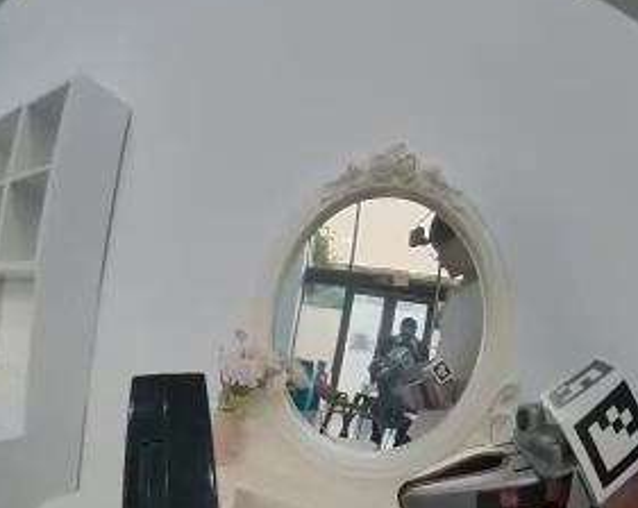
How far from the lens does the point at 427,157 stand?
834 mm

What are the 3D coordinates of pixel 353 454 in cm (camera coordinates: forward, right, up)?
(69.6, 10.0, -42.8)

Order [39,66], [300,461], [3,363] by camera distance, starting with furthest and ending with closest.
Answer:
[39,66], [3,363], [300,461]

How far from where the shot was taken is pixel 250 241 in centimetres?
88.5

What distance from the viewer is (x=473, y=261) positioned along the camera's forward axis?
77.1 centimetres

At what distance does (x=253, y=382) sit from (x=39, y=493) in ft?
2.797

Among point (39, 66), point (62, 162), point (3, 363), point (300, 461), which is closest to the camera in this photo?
point (300, 461)

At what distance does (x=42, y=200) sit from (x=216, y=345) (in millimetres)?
847

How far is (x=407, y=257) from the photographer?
0.811m

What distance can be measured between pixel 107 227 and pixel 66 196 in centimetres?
19.0

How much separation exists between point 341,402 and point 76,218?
920mm

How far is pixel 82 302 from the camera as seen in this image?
90.3cm

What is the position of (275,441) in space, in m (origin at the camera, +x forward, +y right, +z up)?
(0.718, -0.079, -0.426)

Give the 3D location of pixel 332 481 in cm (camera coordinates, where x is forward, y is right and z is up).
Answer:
(66.7, 6.1, -48.8)

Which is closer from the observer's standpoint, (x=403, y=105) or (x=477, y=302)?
(x=477, y=302)

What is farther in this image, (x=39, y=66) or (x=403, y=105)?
(x=39, y=66)

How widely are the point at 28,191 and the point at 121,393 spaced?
2.591 feet

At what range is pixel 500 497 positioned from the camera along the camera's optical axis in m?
0.214

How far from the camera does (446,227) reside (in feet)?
2.636

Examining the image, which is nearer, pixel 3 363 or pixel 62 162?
pixel 62 162

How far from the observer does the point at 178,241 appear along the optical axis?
0.948 metres

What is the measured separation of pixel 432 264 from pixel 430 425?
34.1 centimetres

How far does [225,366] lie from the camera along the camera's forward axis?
0.653 m
